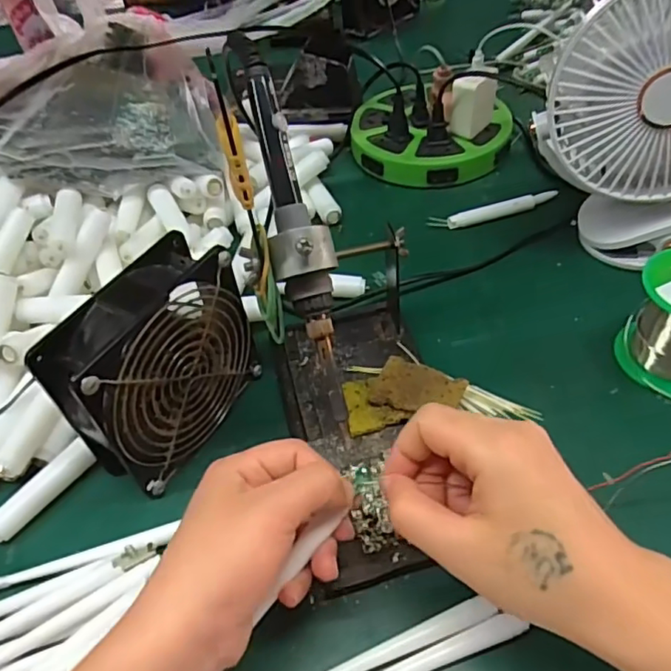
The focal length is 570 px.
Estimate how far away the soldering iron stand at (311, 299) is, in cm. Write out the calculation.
Edges: (241, 31), (342, 595)
Actual span ~ 31.3 cm
Span in pixels = sqrt((342 - 241)**2 + (595 - 31)**2) = 573 px
Distance from the camera = focal length * actual span / span in pixels = 570 * 31.3 / 573 = 31.1 cm
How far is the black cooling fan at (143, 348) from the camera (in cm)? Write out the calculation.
Edges: (55, 404), (230, 255)
Actual span ~ 14.3 cm
Span in pixels = sqrt((230 - 55)**2 + (404 - 255)**2) = 230 px
Distance from the camera = focal length * actual span / span in pixels = 570 * 14.3 / 230 = 35.4 cm
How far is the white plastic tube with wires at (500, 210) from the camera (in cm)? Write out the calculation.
Edges: (427, 225), (558, 195)
Actual span ~ 12.2 cm
Span in pixels = sqrt((558 - 427)**2 + (225 - 195)**2) = 134 px
Distance from the camera = focal length * actual span / span in pixels = 570 * 12.2 / 134 = 51.9 cm
